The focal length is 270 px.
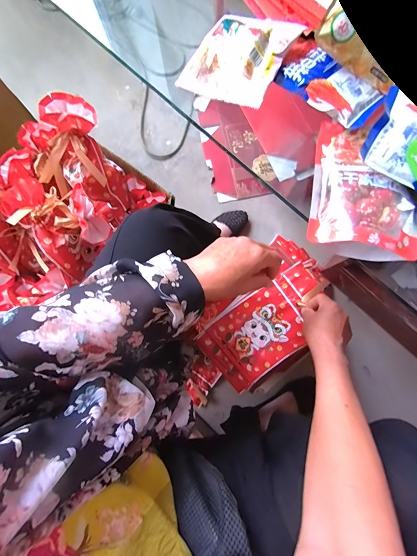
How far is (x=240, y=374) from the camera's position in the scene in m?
0.556

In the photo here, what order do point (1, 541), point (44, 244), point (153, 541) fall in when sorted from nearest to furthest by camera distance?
point (1, 541), point (153, 541), point (44, 244)

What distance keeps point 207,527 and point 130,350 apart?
20.7cm

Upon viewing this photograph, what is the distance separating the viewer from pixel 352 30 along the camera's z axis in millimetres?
306

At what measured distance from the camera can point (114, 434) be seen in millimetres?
255

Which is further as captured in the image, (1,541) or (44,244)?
(44,244)

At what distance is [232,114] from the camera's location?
854 millimetres

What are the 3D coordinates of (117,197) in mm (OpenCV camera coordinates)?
(-166, -147, 492)

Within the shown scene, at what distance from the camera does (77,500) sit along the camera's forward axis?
0.719 feet

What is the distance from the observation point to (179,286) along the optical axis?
0.925ft

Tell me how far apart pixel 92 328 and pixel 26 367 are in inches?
2.54

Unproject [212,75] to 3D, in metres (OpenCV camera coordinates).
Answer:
(0.005, -0.263, 0.350)

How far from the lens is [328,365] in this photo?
357mm

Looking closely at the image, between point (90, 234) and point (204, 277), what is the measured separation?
0.830 ft

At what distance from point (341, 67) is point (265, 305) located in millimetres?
392

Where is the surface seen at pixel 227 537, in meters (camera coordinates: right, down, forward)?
(0.019, 0.265, 0.275)

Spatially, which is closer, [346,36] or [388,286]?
[346,36]

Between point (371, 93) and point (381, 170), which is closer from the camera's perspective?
point (381, 170)

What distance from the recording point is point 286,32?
333 millimetres

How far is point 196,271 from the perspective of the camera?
0.972ft

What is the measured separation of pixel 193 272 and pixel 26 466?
0.683ft

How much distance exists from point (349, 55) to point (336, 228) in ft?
0.717

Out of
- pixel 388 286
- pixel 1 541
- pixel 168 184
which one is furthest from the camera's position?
pixel 168 184
